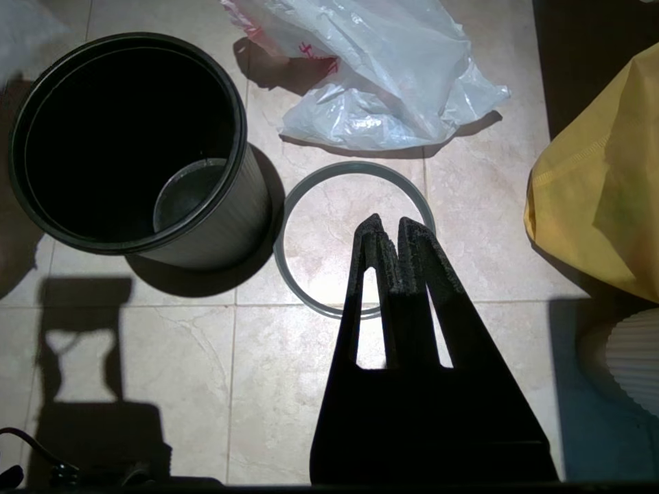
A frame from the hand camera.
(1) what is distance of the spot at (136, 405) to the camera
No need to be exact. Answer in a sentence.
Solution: Relative to the camera, the spot at (136, 405) sits at a depth of 68cm.
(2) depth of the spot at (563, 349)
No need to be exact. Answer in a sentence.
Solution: Looking through the camera, the spot at (563, 349) is about 64cm away.
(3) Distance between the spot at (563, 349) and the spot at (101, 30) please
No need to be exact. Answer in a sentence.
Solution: Between the spot at (563, 349) and the spot at (101, 30), the distance is 95cm.
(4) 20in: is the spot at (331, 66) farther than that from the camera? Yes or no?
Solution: yes
